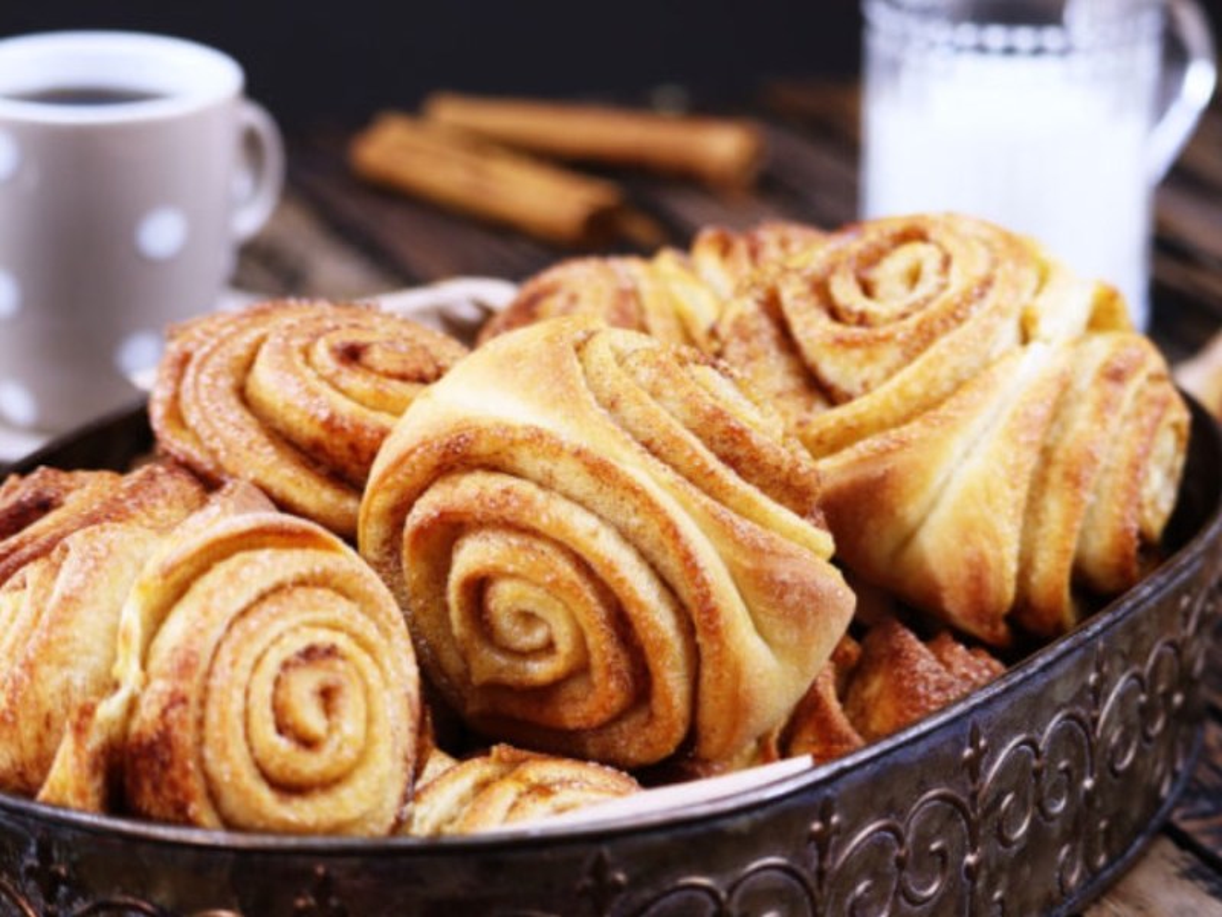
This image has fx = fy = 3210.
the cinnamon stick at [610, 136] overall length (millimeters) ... 94
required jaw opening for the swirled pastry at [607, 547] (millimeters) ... 78
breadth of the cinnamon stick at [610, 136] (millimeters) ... 15
